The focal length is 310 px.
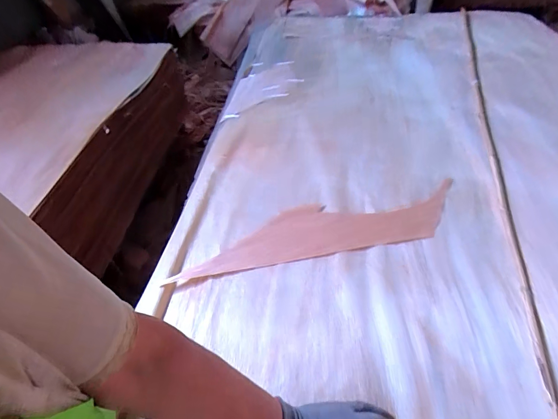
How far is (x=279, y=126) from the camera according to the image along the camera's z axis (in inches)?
34.88

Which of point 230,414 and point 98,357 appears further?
point 230,414

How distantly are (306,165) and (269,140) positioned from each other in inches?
5.59

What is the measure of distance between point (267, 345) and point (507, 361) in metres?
0.35

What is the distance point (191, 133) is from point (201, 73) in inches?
24.40

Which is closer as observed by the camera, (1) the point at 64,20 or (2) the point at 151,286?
(2) the point at 151,286

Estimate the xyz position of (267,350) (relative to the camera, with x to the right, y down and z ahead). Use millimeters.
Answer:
(-17, 221, 486)

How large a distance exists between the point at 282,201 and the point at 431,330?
39.7 centimetres

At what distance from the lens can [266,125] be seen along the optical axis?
0.91m

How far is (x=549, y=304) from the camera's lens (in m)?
0.51

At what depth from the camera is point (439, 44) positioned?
1085 millimetres

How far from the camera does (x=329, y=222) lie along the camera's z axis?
2.098 feet

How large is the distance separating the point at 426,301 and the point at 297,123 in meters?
0.60

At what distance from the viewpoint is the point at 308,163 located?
78.7 cm

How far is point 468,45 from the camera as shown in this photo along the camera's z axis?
3.635 ft

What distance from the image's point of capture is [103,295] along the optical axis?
0.867ft

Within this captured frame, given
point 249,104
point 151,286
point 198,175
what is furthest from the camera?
point 249,104

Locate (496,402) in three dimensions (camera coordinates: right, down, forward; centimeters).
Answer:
(29.3, 25.9, 41.7)

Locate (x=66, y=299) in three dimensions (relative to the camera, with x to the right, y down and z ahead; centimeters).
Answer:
(-15.8, 6.7, 23.1)

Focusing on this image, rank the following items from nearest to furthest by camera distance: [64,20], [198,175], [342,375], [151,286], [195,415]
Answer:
[195,415] → [342,375] → [151,286] → [198,175] → [64,20]

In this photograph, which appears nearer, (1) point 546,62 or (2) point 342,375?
(2) point 342,375

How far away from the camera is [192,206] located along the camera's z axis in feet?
2.38

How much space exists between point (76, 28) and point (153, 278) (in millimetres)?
2448
